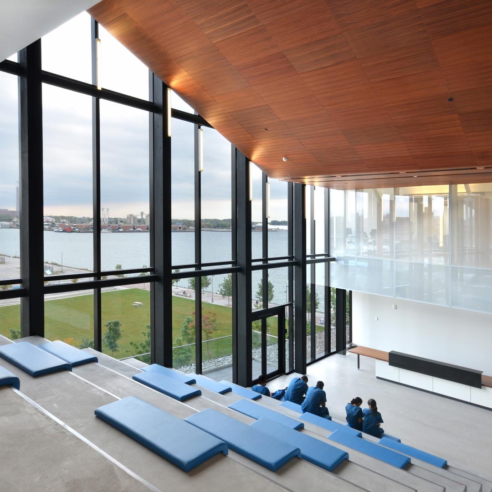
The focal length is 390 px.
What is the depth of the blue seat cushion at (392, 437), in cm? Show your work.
Endpoints: (382, 434), (400, 442)
Real size ≈ 36.0 cm
Size in the image = √((400 − 382)² + (442 − 434)²) = 20 px
Depth = focal length × real size ÷ size in the image = 390 × 36.0 ÷ 20 = 702.0 cm
